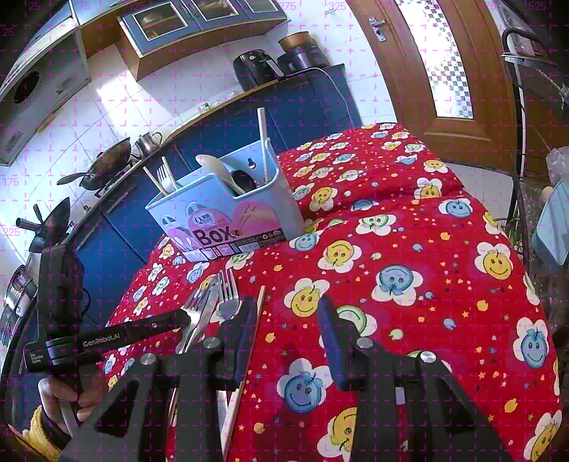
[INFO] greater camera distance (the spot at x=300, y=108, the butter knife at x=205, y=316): The spot at x=300, y=108
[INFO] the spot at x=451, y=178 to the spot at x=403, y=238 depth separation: 31 mm
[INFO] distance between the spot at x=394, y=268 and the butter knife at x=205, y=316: 191 mm
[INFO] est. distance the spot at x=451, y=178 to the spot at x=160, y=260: 511 mm
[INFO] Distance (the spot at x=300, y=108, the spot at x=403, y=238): 1126 mm
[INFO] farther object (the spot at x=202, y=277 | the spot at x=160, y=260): The spot at x=160, y=260
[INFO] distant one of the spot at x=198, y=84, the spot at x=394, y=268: The spot at x=198, y=84
